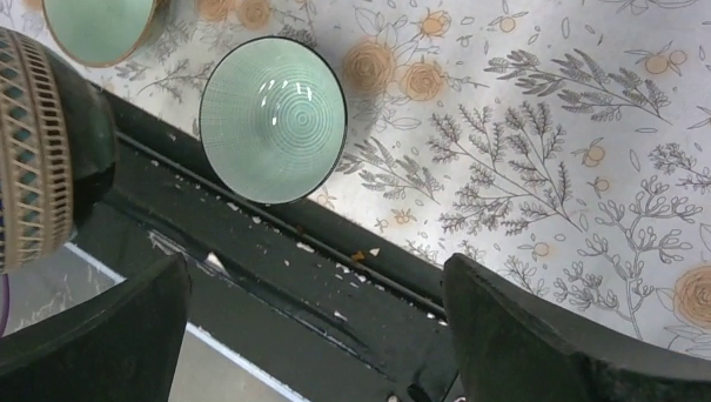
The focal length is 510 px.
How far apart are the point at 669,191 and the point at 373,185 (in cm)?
18.6

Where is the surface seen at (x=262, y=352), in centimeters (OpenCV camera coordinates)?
(-7.9, 12.8, 42.6)

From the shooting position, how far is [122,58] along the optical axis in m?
0.37

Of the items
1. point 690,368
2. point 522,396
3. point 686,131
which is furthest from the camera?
point 686,131

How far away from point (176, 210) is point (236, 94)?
0.14m

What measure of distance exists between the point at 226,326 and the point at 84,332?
37.0cm

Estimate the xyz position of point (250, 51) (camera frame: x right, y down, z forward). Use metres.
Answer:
(-0.072, -0.102, 0.341)

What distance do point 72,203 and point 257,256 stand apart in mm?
222

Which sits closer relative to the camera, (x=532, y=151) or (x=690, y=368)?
(x=690, y=368)

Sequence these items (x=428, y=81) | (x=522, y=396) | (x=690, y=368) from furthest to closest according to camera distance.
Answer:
(x=428, y=81), (x=522, y=396), (x=690, y=368)

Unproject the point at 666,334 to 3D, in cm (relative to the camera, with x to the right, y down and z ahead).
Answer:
(19.1, 8.2, 32.7)

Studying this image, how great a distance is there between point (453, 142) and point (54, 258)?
41.8 centimetres

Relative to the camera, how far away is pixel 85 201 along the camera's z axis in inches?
8.43

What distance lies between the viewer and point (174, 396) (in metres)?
0.47

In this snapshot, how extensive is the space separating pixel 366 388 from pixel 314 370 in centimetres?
4.4

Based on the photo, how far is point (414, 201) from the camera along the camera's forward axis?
0.37 m

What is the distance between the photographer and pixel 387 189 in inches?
14.80

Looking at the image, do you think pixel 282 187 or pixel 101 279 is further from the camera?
pixel 101 279

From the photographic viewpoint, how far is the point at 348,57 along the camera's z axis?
37.3 cm

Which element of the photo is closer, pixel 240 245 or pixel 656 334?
pixel 656 334

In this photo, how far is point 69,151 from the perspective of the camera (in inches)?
7.76

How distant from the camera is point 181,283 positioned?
0.446 ft

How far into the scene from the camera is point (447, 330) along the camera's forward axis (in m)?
0.37
